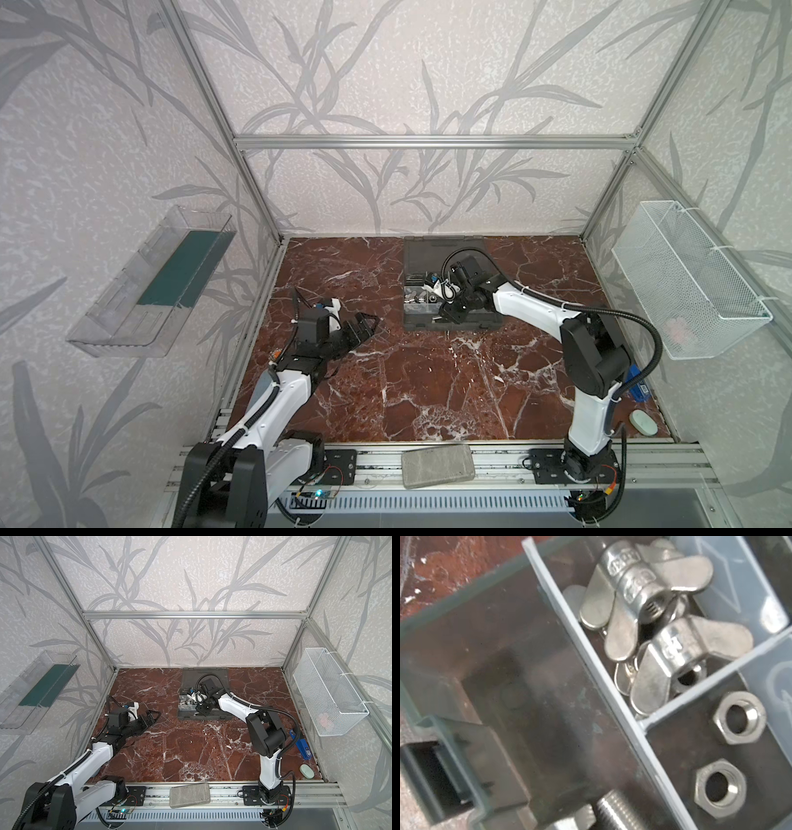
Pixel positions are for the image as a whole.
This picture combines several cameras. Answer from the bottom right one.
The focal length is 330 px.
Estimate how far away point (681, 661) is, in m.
0.13
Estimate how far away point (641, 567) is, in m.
0.14
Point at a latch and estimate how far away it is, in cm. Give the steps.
Position in the image: (442, 780)
Opposite edges: (414, 742), (454, 816)
Size in pixels = sqrt((454 - 414)^2 + (816 - 742)^2) = 84 px
True size ≈ 2.7 cm
Distance = focal length * true size / size in pixels = 330 * 2.7 / 84 = 10.6 cm
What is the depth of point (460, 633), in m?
0.14
